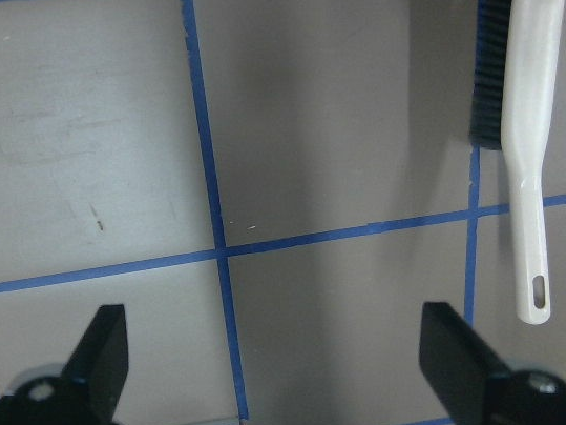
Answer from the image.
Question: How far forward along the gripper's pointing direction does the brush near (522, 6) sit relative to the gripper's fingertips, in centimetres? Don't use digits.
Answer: Twenty-three centimetres

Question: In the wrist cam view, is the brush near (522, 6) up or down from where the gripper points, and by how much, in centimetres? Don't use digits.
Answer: Thirteen centimetres up

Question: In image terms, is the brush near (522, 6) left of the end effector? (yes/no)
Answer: No

